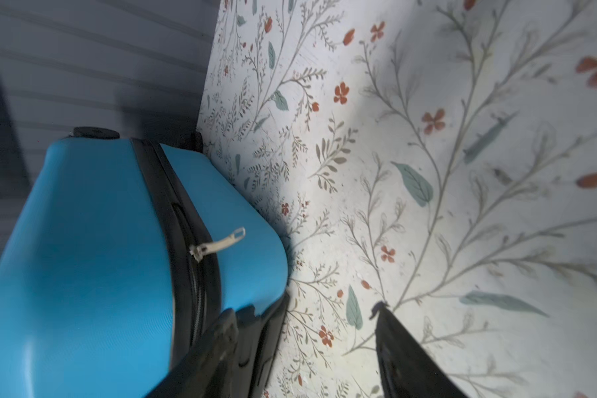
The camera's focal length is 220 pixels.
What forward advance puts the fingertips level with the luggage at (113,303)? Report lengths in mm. 31 millimeters
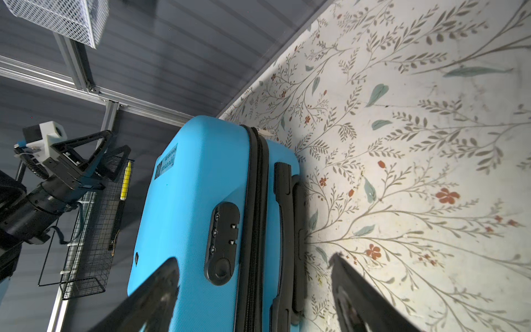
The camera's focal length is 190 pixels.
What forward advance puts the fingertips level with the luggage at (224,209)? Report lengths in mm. 98 millimeters
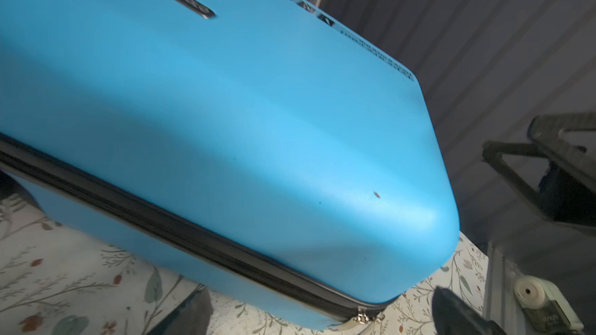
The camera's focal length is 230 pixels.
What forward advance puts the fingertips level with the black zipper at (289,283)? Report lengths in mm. 49 millimeters
